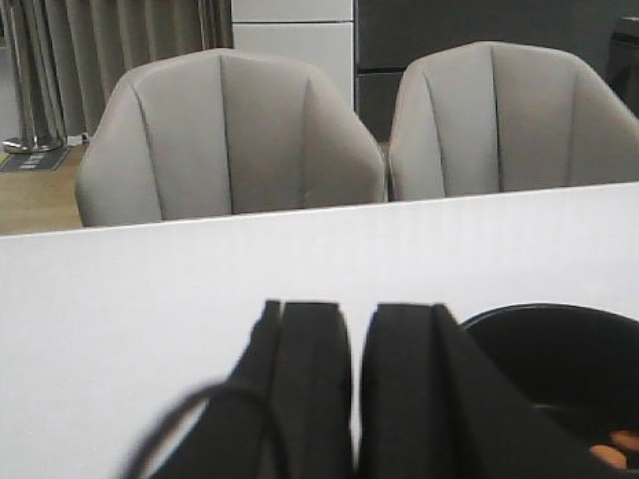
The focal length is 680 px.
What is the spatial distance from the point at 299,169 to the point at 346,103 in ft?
0.437

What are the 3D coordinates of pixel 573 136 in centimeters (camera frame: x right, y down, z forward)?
(44.2, -17.8, 115.4)

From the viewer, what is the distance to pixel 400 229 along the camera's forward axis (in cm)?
83.5

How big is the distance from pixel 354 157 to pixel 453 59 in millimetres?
284

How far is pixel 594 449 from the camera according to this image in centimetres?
46.2

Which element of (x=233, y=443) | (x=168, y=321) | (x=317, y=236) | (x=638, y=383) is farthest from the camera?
(x=317, y=236)

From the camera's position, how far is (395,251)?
2.547 feet

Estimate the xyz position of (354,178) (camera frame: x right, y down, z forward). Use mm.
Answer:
(56, -97, 1068)

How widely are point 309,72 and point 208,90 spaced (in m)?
0.167

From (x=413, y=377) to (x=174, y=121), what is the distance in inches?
40.02

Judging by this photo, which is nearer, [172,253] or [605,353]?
[605,353]

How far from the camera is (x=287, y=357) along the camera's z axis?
0.099 m

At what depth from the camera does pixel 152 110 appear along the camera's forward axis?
1046 mm

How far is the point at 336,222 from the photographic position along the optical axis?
0.858 m

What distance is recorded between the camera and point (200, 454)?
79 mm

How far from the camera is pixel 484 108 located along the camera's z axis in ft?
3.850

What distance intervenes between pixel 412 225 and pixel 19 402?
0.474m

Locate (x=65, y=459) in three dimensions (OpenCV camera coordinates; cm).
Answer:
(-17.4, 15.0, 49.4)

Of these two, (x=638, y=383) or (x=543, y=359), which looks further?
(x=543, y=359)

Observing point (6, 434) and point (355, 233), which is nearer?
point (6, 434)

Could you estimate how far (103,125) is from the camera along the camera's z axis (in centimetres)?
101.0

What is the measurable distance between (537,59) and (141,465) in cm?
97.7

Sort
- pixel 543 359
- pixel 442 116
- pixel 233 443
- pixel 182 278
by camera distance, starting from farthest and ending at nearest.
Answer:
pixel 442 116 > pixel 182 278 > pixel 543 359 > pixel 233 443
